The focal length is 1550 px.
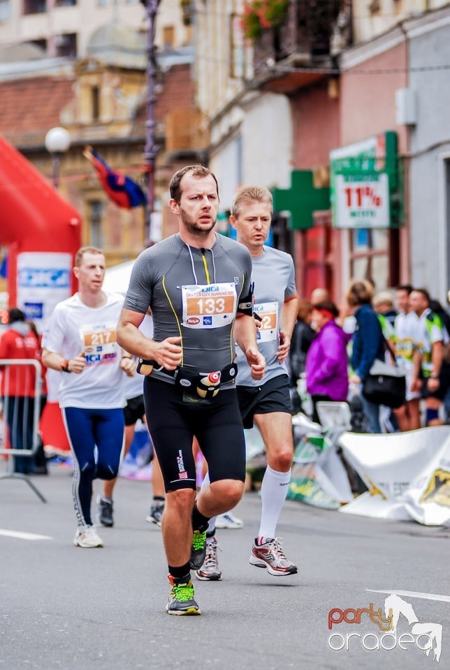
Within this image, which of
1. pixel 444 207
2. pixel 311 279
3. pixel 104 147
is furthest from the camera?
pixel 104 147

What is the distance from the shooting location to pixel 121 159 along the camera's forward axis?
61.3 metres

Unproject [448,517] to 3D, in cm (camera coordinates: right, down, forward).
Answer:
(164, 134, 1137)

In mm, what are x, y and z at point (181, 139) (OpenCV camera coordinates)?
(-1151, -5149, 40875)

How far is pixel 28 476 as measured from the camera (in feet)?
56.2

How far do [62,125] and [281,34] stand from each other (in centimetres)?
4075

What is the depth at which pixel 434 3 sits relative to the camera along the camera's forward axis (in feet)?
65.3

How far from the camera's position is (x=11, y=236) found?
65.9ft

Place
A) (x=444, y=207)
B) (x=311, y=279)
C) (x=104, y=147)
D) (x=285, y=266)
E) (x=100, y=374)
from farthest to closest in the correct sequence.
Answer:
(x=104, y=147) → (x=311, y=279) → (x=444, y=207) → (x=100, y=374) → (x=285, y=266)

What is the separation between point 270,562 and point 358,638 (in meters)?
2.11

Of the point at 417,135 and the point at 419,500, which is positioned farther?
the point at 417,135

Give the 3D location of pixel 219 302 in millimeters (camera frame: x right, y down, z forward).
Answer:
(-26, -143, 6844)

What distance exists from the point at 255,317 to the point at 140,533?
3393 millimetres

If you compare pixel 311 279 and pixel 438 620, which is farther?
pixel 311 279

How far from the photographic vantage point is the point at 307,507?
13180mm

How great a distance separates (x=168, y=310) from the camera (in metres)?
6.79

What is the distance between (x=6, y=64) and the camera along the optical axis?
72.5 meters

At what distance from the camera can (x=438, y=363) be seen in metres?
15.2

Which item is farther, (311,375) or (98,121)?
(98,121)

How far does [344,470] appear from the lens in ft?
43.2

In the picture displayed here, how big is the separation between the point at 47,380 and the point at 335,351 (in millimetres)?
4286

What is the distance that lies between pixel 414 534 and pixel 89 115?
54.3 metres

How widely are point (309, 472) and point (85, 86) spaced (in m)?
52.4
